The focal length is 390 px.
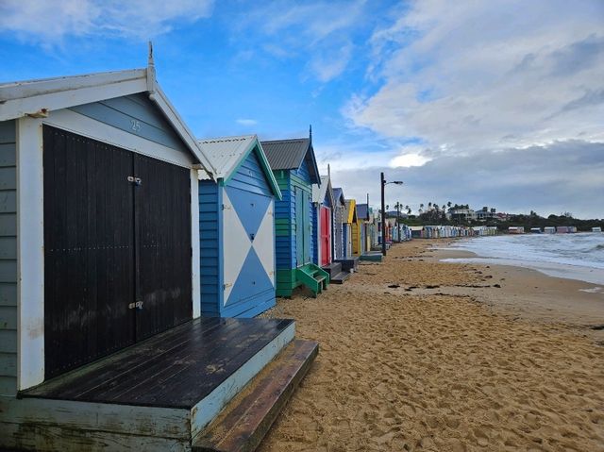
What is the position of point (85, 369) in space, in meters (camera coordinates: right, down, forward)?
(-1.80, 1.19, 3.21)

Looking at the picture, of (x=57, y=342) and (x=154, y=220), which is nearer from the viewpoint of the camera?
(x=57, y=342)

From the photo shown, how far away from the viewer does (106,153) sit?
12.0 ft

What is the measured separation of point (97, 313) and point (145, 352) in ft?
1.96

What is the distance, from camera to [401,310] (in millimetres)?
8609

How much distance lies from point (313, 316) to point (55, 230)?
5.73m

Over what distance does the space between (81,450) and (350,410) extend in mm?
2267

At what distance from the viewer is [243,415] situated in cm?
288

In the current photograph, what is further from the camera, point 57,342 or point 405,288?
point 405,288

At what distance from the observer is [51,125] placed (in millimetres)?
3041

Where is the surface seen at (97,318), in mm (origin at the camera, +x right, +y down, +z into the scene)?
(-1835, 831, 3465)

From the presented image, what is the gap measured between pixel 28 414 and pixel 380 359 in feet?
13.0

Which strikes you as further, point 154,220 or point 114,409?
point 154,220

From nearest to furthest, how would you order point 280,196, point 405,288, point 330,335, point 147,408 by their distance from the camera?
point 147,408 → point 330,335 → point 280,196 → point 405,288

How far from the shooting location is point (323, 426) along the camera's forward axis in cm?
341

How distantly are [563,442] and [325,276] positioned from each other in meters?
9.05

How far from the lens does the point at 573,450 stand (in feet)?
9.94

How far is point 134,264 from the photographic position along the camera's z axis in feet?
13.1

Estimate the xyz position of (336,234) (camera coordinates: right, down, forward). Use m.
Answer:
(1.70, 0.42, 19.00)

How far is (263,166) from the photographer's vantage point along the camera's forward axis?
805 centimetres

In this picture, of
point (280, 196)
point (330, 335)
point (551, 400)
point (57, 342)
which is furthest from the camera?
point (280, 196)

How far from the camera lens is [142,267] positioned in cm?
415

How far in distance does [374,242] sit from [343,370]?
39.0 metres
